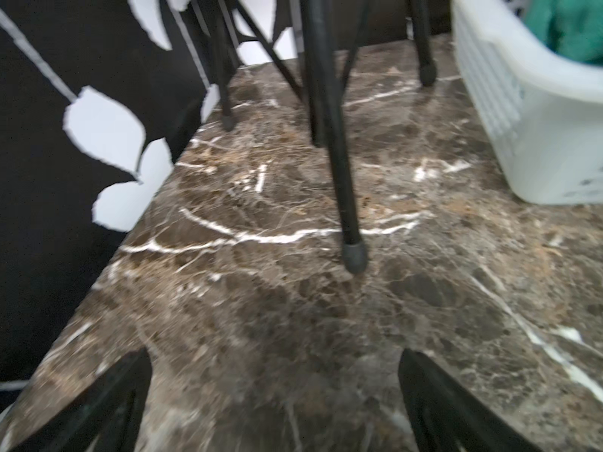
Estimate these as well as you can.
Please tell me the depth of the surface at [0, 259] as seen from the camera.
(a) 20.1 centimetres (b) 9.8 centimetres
a
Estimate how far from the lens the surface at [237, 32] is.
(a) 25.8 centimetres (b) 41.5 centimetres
b
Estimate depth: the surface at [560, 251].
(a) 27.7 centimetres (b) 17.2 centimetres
b
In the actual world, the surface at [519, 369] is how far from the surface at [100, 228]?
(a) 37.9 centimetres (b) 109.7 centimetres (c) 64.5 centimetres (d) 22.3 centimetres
a
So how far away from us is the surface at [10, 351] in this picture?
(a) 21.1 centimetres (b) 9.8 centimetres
a
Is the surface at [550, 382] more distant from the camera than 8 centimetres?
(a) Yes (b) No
a
